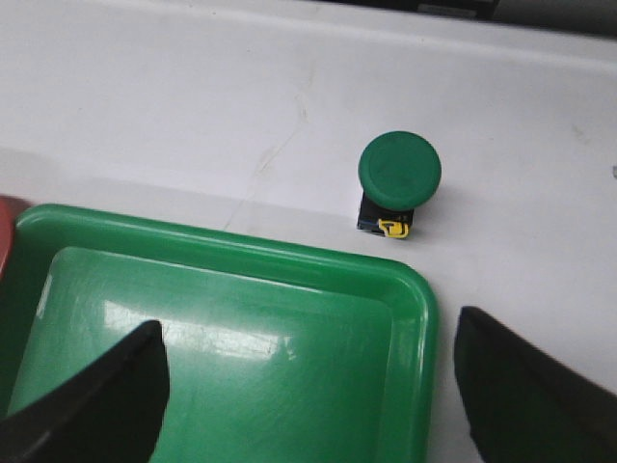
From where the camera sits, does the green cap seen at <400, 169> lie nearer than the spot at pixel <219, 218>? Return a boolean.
True

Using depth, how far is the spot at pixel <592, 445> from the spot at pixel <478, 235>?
Straight line: 241 millimetres.

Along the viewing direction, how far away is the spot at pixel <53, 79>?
It's 335 millimetres away.

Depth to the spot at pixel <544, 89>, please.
Somewhere near 318 millimetres.

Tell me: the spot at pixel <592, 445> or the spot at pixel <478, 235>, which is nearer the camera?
It's the spot at pixel <592, 445>.

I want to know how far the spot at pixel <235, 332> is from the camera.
Approximately 284 millimetres.

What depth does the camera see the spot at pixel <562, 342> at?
It's about 275 millimetres away.

